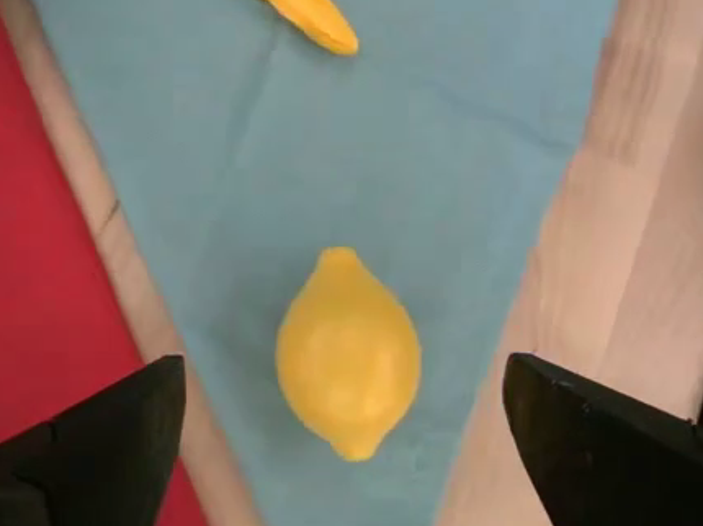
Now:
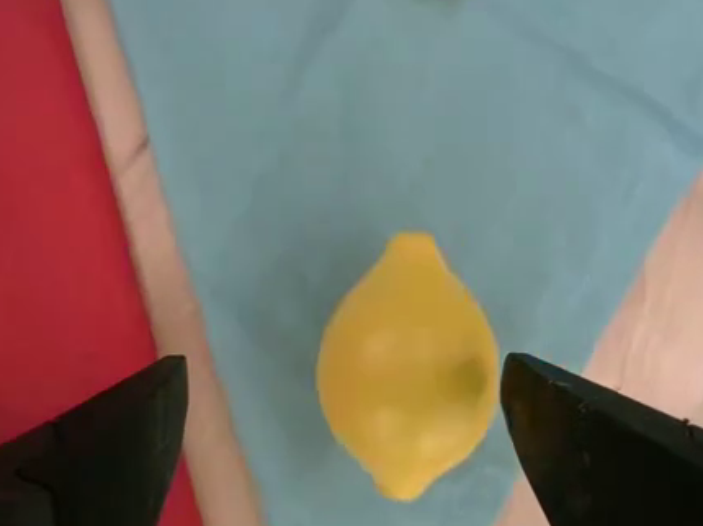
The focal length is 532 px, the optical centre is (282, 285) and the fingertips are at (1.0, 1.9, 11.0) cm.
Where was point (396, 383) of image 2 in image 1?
[338, 365]
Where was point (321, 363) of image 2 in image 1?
[278, 358]
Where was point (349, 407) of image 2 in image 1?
[304, 390]
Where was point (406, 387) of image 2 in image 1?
[346, 368]
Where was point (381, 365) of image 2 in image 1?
[326, 353]
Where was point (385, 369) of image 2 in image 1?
[329, 356]
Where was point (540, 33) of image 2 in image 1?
[420, 79]
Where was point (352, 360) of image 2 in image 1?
[303, 352]
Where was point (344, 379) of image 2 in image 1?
[297, 368]
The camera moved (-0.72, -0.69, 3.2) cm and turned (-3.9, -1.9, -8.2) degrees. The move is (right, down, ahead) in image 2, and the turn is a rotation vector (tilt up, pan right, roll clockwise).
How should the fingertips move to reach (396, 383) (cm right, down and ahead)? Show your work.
Same point in image 1: (338, 365)
Lens distortion: small
Corrected for the turn = (338, 365) rotated by (3.9, 1.9, 8.2) degrees = (346, 337)
Shift in x = 346 − 396 = -50 px
Pixels from centre = 346 − 282 = 64 px
Depth = (focal length × move right − pixels from centre × move ahead) ÷ shift = (532 × (-0.72) − 64 × 3.2) ÷ (-50) = (-383.04 − 204.8) ÷ (-50) = -587.84 ÷ (-50) = 11.8 cm
Right of the camera = (x − centre x) × depth ÷ focal length = (396 − 282) × 11.8 ÷ 532 = 2.5 cm
Down from the camera = (y − centre y) × depth ÷ focal length = (383 − 285) × 11.8 ÷ 532 = 2.2 cm
Offset = (right, down, depth) − fingertips = (2.5, 2.2, 11.8) − (1.0, 1.9, 11.0) = (1.5, 0.3, 0.8) cm
Is that point where the fingertips would close? maybe
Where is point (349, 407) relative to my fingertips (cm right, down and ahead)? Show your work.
Same point in image 1: (304, 390)
Lens distortion: small
Corrected for the turn = (304, 390) rotated by (3.9, 1.9, 8.2) degrees = (309, 356)
Shift in y = 356 − 407 = -51 px
Pixels from centre = 356 − 285 = 71 px
Depth = (focal length × move down − pixels from centre × move ahead) ÷ shift = (532 × (-0.69) − 71 × 3.2) ÷ (-51) = (-367.08 − 227.2) ÷ (-51) = -594.28 ÷ (-51) = 11.7 cm
Right of the camera = (x − centre x) × depth ÷ focal length = (349 − 282) × 11.7 ÷ 532 = 1.5 cm
Down from the camera = (y − centre y) × depth ÷ focal length = (407 − 285) × 11.7 ÷ 532 = 2.7 cm
Offset = (right, down, depth) − fingertips = (1.5, 2.7, 11.7) − (1.0, 1.9, 11.0) = (0.5, 0.8, 0.7) cm
Is that point where the fingertips would close? yes
